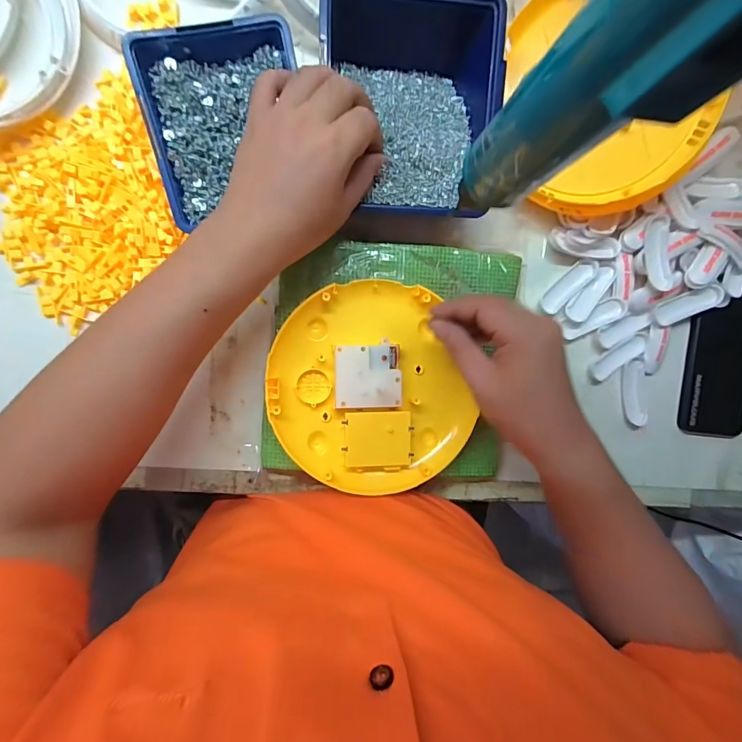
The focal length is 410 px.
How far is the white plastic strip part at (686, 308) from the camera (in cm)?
41.5
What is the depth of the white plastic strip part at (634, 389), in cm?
42.2
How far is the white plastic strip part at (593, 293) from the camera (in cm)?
41.2
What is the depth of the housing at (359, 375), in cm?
36.2
